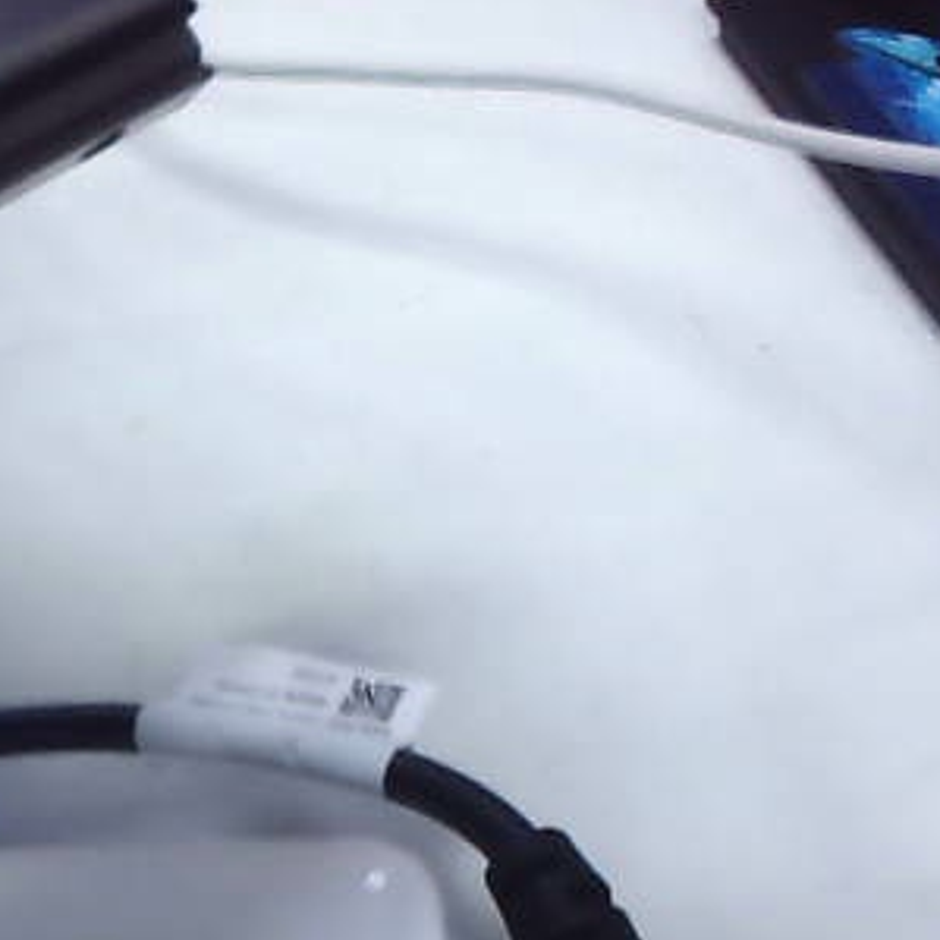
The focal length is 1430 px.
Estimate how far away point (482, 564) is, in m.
0.227
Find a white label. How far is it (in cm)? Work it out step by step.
Location: (319, 718)
Edge pixels: (174, 694), (413, 734)
Size in the image = sqrt((413 - 174)**2 + (734 - 694)**2) = 242 px
Physical size ~ 3.2 cm
Distance from the camera = focal length * physical size / size in the image = 1430 * 3.2 / 242 = 18.9 cm
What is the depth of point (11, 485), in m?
0.235
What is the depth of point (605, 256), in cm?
26.7
